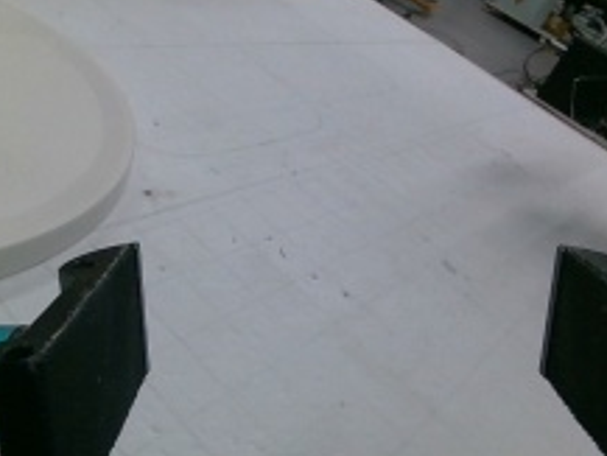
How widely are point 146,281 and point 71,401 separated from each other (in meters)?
0.14

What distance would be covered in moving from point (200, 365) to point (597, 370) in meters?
0.13

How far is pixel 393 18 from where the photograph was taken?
0.67 meters

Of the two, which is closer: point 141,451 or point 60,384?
point 60,384

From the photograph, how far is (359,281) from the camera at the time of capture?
0.847 ft

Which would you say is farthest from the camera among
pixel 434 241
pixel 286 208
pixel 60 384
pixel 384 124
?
pixel 384 124

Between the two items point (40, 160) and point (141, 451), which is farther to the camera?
point (40, 160)

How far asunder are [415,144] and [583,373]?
329 millimetres

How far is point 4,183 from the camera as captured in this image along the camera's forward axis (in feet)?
0.66

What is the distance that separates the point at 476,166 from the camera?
1.387ft

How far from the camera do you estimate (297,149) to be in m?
0.33

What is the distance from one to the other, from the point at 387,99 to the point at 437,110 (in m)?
0.05

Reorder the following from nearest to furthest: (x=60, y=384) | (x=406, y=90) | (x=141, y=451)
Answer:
(x=60, y=384), (x=141, y=451), (x=406, y=90)

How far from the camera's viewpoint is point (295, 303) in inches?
9.05

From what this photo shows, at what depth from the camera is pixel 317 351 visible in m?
0.21

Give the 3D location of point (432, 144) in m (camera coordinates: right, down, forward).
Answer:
(0.088, -0.057, 0.422)

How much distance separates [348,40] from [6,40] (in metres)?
0.33

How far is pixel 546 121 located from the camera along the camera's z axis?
23.74 inches

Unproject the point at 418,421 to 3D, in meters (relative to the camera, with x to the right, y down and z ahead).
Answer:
(0.040, 0.067, 0.207)

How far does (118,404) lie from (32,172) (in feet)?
0.48

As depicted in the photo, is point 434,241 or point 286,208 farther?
point 434,241

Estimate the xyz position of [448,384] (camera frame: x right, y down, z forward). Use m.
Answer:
(0.055, 0.060, 0.229)

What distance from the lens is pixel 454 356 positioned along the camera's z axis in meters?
0.24
